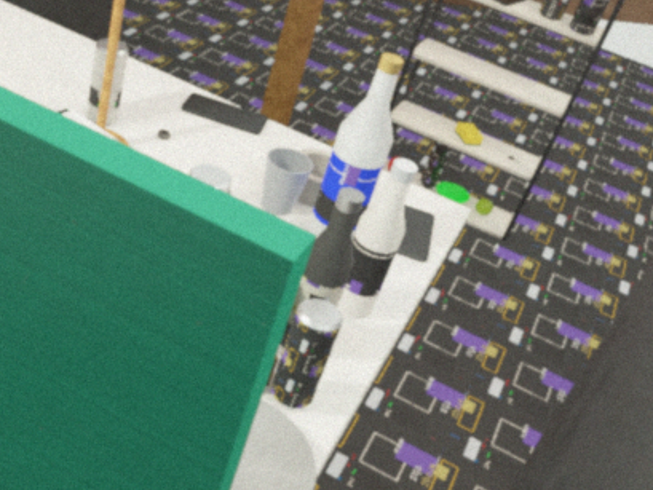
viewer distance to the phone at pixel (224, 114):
1.58 meters
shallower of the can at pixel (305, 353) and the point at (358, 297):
the can at pixel (305, 353)
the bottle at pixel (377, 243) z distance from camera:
1.16 meters
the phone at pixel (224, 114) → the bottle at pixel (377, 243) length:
0.54 meters
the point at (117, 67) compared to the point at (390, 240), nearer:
the point at (390, 240)
